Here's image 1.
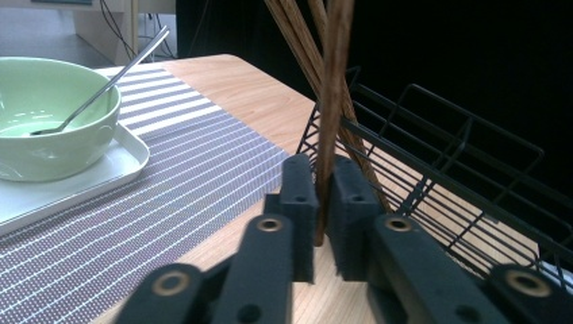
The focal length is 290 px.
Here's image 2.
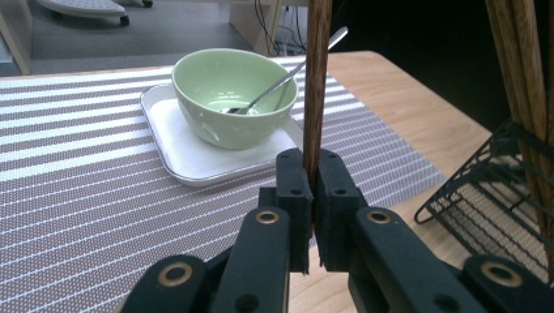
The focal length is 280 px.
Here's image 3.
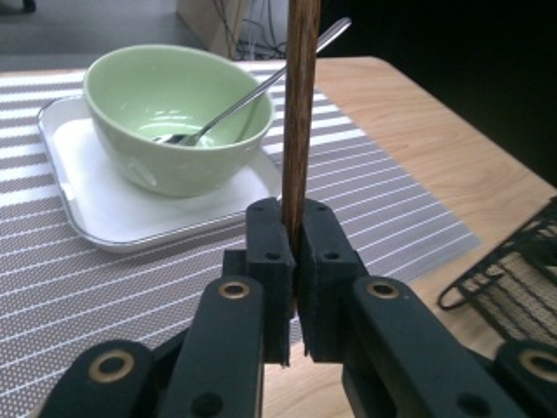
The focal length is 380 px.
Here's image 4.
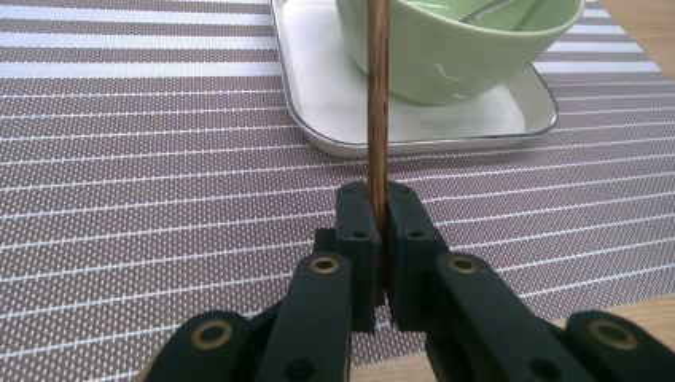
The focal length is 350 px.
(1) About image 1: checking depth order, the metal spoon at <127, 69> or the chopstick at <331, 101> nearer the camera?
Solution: The chopstick.
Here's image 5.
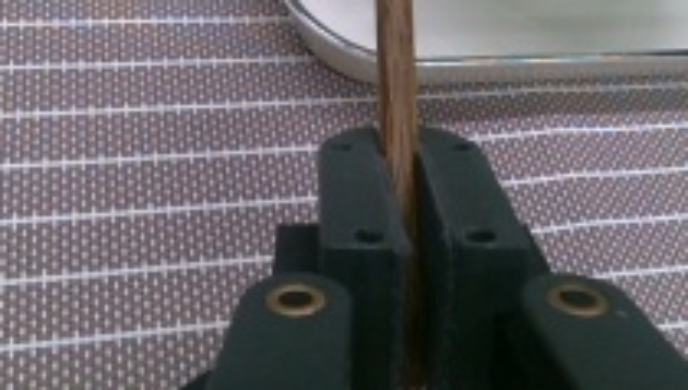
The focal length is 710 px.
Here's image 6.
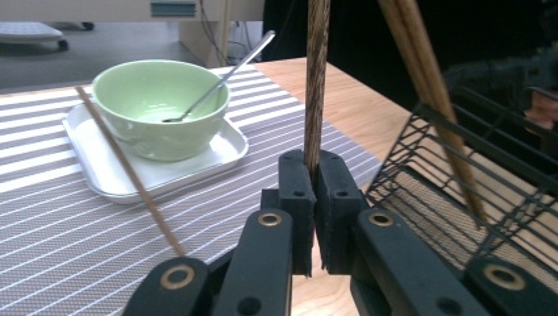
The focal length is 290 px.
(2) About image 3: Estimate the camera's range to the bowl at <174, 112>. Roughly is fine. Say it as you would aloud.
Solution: Two hundred eighty-nine millimetres.
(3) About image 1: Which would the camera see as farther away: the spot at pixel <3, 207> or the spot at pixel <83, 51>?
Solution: The spot at pixel <83, 51>.
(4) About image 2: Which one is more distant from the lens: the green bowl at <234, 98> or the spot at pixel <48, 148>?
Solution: The green bowl at <234, 98>.
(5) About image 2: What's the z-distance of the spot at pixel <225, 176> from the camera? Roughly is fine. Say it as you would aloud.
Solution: Two hundred fifty-six millimetres.
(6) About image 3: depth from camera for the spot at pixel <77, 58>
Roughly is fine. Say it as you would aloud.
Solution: One thousand three hundred fifty-seven millimetres.
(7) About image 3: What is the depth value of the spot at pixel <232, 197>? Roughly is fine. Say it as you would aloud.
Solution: Two hundred seventy-nine millimetres.
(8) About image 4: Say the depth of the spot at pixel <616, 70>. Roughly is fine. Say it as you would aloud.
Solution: Two hundred fifty-seven millimetres.
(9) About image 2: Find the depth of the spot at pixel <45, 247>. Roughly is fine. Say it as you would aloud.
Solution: One hundred ninety-seven millimetres.
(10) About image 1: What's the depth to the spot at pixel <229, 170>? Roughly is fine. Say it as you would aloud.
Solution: Three hundred twenty-four millimetres.
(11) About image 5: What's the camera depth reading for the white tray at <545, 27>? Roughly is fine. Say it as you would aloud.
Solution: One hundred ninety-three millimetres.
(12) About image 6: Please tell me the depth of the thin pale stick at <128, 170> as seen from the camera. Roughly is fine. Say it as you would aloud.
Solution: Two hundred forty-one millimetres.
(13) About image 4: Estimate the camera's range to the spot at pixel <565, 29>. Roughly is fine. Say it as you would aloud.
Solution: One hundred forty-four millimetres.
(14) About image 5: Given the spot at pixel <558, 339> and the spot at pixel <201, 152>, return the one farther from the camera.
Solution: The spot at pixel <201, 152>.
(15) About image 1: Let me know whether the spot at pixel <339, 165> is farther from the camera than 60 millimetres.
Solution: Yep.
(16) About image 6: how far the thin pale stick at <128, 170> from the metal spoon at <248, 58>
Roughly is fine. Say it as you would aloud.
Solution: One hundred sixty-one millimetres.
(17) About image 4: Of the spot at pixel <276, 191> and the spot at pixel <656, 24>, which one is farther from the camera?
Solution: The spot at pixel <656, 24>.
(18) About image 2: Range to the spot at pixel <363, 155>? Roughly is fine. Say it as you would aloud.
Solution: Three hundred thirty-nine millimetres.
